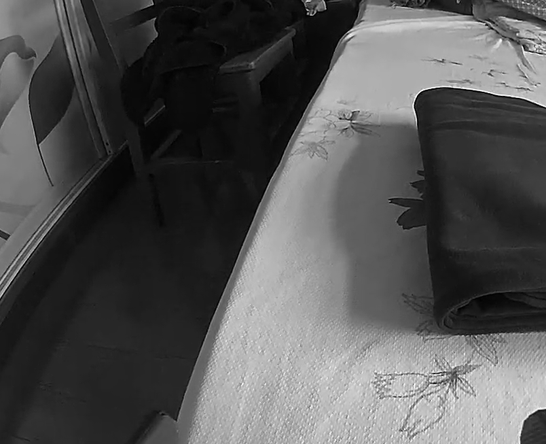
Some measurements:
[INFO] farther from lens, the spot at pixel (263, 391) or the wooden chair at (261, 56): wooden chair at (261, 56)
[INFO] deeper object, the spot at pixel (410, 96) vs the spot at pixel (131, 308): spot at pixel (131, 308)
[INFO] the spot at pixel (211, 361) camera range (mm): 205
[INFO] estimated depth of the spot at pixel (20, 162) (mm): 993
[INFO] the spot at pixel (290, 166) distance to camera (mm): 354
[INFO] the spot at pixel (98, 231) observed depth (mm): 1263
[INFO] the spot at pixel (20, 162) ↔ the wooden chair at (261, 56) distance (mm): 692
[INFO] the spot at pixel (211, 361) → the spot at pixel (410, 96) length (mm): 406
